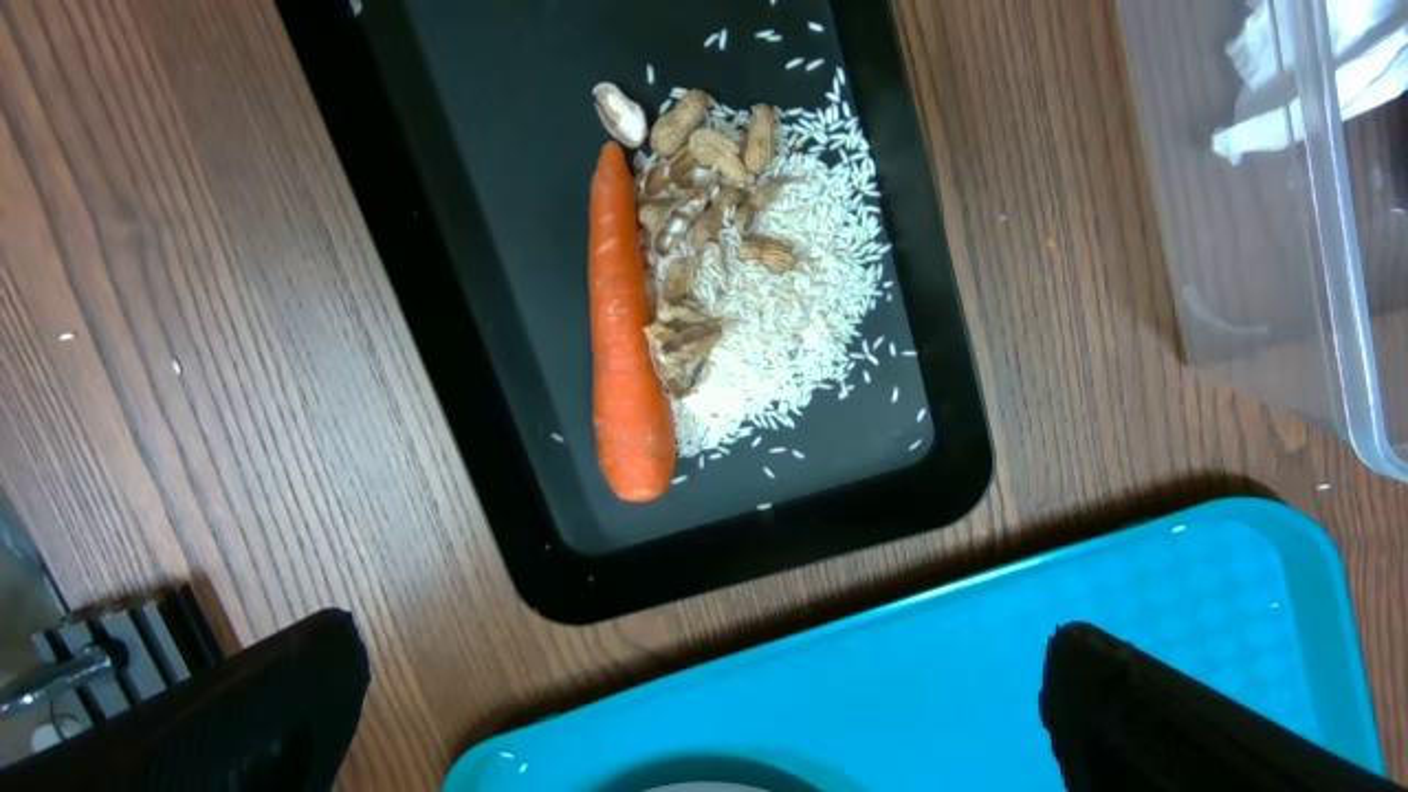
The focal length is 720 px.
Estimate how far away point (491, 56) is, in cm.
26.5
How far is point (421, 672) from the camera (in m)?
0.33
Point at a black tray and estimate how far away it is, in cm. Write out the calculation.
Position in the image: (452, 80)
Endpoints: (408, 319), (929, 178)
Size in the image = sqrt((929 - 408)**2 + (319 - 178)**2) = 540 px
True size ~ 19.2 cm
Depth = focal length * true size / size in the image = 720 * 19.2 / 540 = 25.6 cm
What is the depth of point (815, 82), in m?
0.27
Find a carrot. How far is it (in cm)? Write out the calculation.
Position in the image: (632, 416)
Endpoints: (606, 144), (641, 501)
Size in the image = sqrt((641 - 606)**2 + (501 - 144)**2) = 359 px
True size ~ 13.4 cm
Depth = focal length * true size / size in the image = 720 * 13.4 / 359 = 26.9 cm
